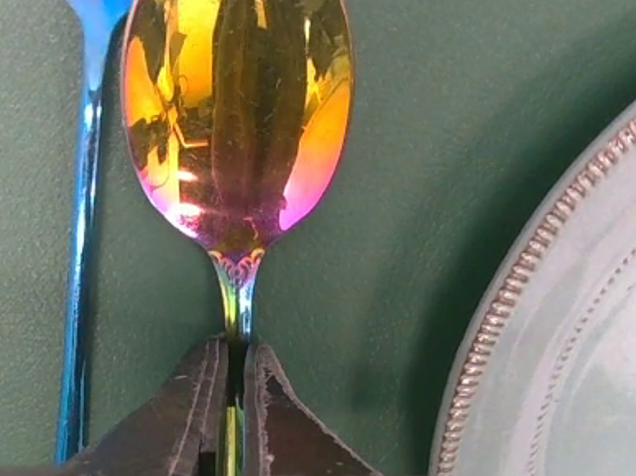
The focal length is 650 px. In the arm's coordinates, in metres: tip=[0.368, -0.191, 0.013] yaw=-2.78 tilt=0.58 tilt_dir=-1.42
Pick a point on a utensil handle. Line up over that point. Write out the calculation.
Utensil handle: pixel (73, 417)
Spot straight below the gripper: (245, 353)
Error right in the picture ≈ -0.040 m
Error up in the picture ≈ -0.012 m
Picture right, in the arm's axes = (cos(yaw), sin(yaw)) = (cos(-2.78), sin(-2.78)) = (-0.935, -0.354)
Picture up, in the arm's axes = (-sin(yaw), cos(yaw)) = (0.354, -0.935)
Move = error right · picture right + error up · picture up = -0.040 · (-0.935, -0.354) + (-0.012) · (0.354, -0.935) = (0.033, 0.025) m
Goal = tip + move = (0.368, -0.191) + (0.033, 0.025) = (0.401, -0.166) m
Length of the move = √(0.033² + 0.025²) = 0.041 m
Lined up already (within 0.02 m)? 0.041 ≥ 0.02, so no
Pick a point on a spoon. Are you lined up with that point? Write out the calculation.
Spoon: pixel (237, 51)
Spot straight below the gripper: (245, 353)
Error right in the picture ≈ -0.003 m
Error up in the picture ≈ 0.066 m
Picture right, in the arm's axes = (cos(yaw), sin(yaw)) = (cos(-2.78), sin(-2.78)) = (-0.935, -0.354)
Picture up, in the arm's axes = (-sin(yaw), cos(yaw)) = (0.354, -0.935)
Move = error right · picture right + error up · picture up = -0.003 · (-0.935, -0.354) + 0.066 · (0.354, -0.935) = (0.026, -0.061) m
Goal = tip + move = (0.368, -0.191) + (0.026, -0.061) = (0.394, -0.252) m
Length of the move = √(0.026² + (-0.061)²) = 0.066 m
Lined up (within 0.02 m)? 0.066 ≥ 0.02, so no
